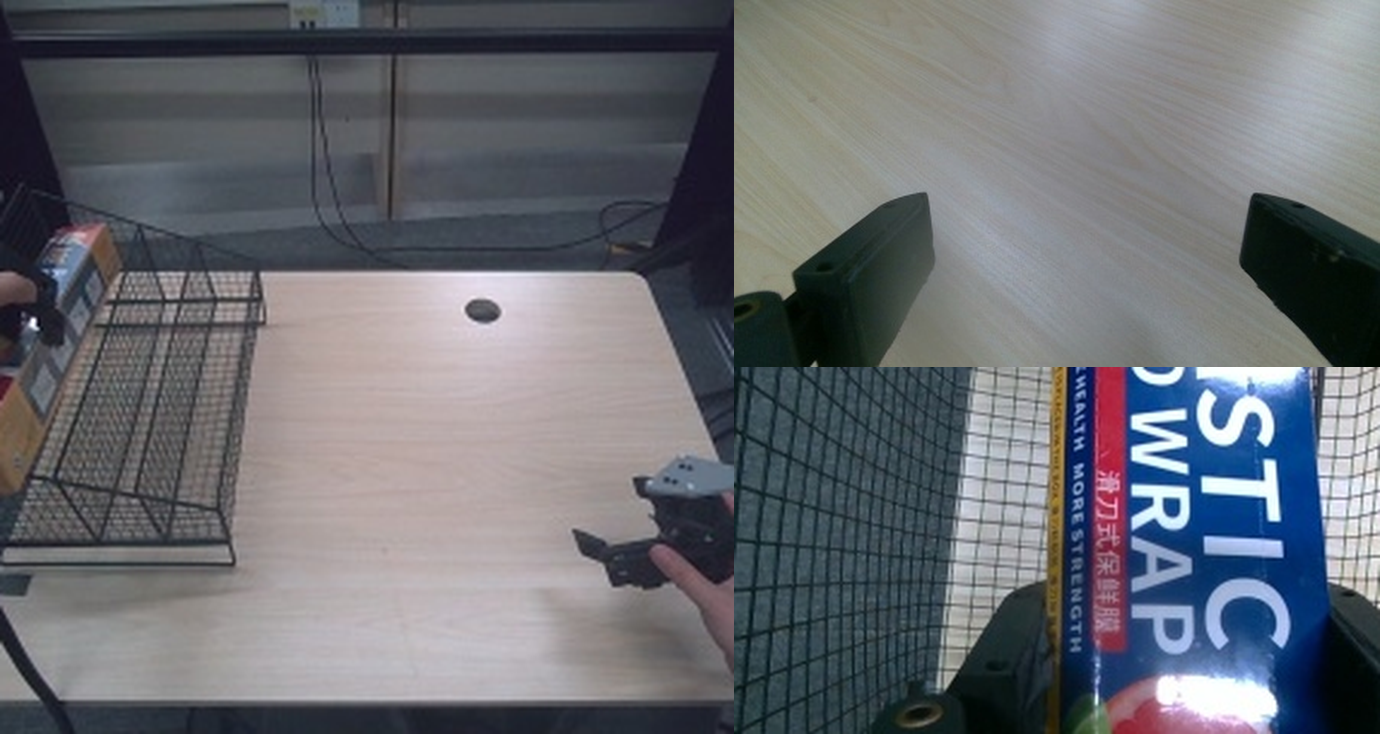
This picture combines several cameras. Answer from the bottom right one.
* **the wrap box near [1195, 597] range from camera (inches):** 3.1
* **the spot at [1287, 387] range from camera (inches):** 3.6
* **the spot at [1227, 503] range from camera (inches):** 3.3
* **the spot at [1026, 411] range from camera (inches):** 14.5
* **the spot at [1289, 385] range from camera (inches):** 3.6
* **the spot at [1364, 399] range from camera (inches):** 13.9
